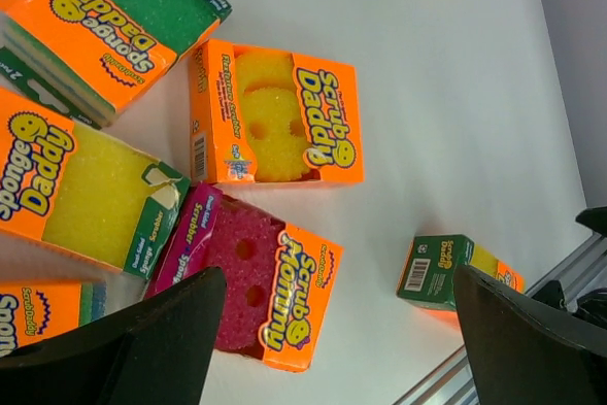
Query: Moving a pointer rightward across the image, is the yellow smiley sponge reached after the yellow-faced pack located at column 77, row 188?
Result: yes
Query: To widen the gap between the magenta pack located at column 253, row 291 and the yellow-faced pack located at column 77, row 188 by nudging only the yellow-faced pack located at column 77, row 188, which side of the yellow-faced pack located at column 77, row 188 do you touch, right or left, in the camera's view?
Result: right
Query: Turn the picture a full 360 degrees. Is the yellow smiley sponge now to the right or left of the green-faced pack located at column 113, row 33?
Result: right
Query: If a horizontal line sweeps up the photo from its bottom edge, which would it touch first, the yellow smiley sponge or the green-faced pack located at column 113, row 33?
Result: the yellow smiley sponge
